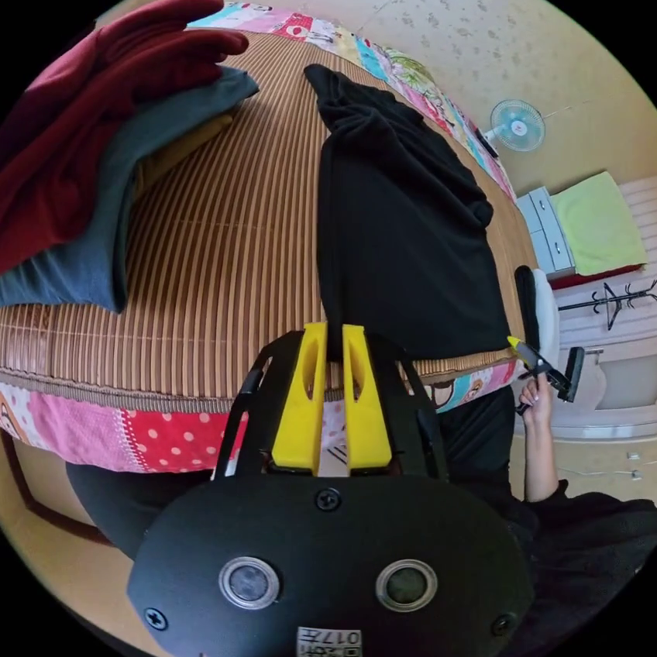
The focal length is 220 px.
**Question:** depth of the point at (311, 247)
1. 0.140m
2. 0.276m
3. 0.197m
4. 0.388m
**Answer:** 3

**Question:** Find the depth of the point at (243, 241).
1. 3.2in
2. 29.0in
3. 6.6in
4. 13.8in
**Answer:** 3

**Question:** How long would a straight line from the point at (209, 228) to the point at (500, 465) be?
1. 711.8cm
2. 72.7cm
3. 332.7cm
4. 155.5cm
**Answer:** 2

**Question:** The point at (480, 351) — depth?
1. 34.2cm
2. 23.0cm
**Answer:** 1

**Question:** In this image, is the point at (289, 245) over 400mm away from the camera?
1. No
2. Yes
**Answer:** 1

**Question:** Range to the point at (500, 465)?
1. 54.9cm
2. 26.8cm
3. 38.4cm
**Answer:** 3

